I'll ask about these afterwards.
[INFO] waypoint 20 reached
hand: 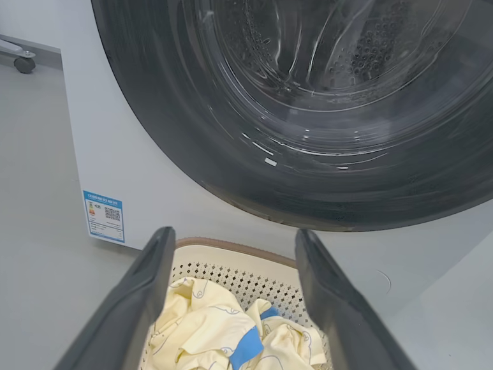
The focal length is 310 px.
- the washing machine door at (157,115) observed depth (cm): 34.8
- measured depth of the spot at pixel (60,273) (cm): 51.3
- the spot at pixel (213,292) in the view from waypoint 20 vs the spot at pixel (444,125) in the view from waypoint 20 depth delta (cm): 14.4
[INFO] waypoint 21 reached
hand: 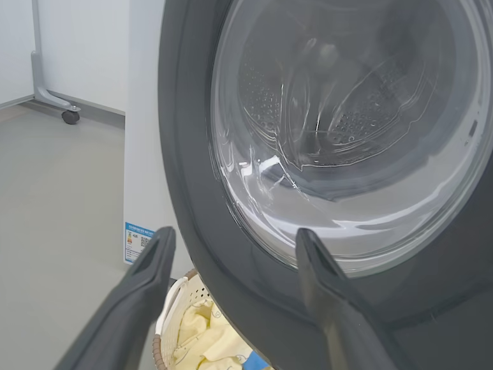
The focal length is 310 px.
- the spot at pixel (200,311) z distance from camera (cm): 54.6
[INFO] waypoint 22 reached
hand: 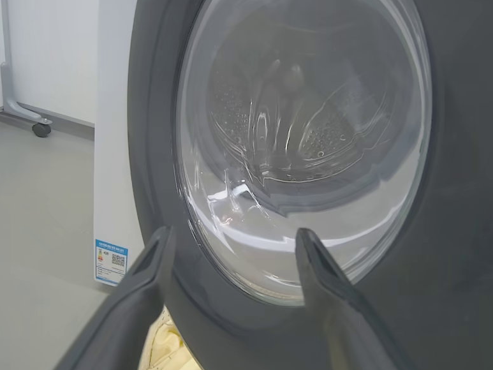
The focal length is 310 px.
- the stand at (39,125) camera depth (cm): 110.0
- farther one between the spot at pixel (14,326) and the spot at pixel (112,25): spot at pixel (14,326)
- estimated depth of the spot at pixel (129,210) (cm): 52.4
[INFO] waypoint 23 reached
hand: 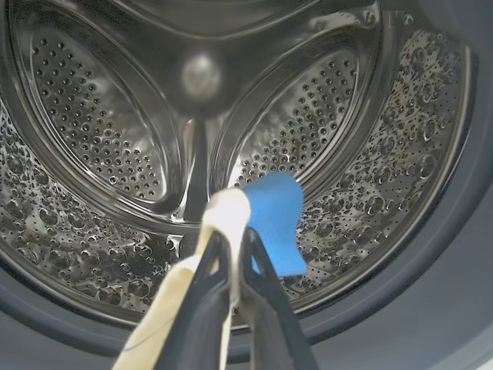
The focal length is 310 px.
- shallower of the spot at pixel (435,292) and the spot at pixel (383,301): spot at pixel (435,292)
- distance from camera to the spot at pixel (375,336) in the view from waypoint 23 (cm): 19.5
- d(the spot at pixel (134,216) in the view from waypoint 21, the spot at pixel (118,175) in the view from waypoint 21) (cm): 43.1
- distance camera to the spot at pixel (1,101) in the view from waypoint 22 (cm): 109.1
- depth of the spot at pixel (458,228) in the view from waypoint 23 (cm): 17.9
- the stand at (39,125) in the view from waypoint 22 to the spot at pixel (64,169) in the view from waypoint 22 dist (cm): 25.3
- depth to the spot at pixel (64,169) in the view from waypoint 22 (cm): 98.9
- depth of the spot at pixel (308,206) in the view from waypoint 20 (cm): 39.3
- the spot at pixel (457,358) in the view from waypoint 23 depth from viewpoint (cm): 17.3
